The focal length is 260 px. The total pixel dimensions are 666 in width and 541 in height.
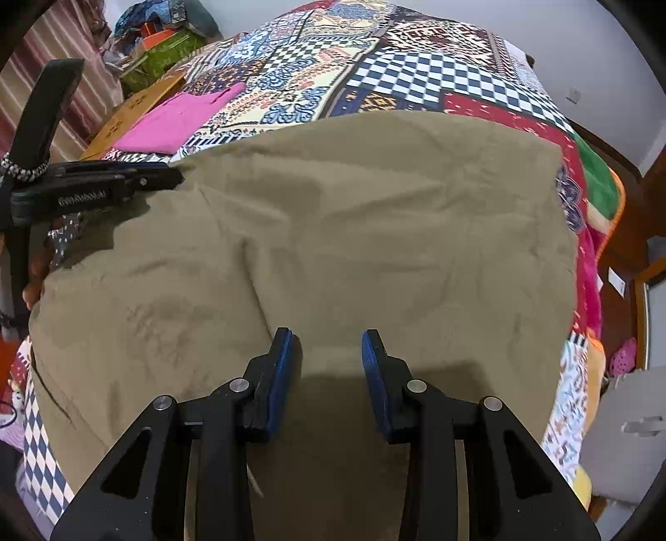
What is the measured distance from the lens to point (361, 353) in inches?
4.29

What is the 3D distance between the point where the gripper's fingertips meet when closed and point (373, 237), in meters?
0.061

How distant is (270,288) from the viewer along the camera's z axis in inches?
4.99

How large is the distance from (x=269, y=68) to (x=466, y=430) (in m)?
0.534

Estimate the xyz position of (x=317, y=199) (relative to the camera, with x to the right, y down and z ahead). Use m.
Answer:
(-0.005, -0.043, 0.139)

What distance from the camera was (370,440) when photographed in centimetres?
9.4

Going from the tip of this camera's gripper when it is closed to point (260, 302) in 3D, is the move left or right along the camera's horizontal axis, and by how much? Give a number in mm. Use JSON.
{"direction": "left", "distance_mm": 34}

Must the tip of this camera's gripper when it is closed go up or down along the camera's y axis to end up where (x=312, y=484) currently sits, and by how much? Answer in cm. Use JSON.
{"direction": "down", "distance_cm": 5.6}

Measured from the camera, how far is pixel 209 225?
0.147 metres

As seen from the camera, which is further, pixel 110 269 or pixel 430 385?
pixel 110 269

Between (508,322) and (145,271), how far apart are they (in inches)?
8.27

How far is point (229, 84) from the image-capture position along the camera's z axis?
0.355 meters

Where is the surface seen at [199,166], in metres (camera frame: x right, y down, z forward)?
(-0.099, -0.086, 0.171)

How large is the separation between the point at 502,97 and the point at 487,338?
0.258 m

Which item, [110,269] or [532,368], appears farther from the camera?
[110,269]

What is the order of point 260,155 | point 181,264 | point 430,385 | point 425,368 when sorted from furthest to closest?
1. point 260,155
2. point 181,264
3. point 425,368
4. point 430,385

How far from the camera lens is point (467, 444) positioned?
0.204 ft

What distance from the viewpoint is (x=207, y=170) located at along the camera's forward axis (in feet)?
0.552

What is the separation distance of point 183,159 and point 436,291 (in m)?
0.213

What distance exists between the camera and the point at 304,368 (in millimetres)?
110

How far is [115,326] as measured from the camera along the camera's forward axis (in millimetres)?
119

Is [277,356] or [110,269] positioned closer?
[277,356]

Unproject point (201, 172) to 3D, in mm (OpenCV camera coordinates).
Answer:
(-95, -80, 170)

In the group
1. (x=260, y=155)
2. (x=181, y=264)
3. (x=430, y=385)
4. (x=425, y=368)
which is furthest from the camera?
(x=260, y=155)

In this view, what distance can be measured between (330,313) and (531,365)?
0.356 ft

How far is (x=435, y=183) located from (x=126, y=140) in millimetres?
489

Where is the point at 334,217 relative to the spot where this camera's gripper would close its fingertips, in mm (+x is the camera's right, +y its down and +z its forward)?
(3, -68, 6)
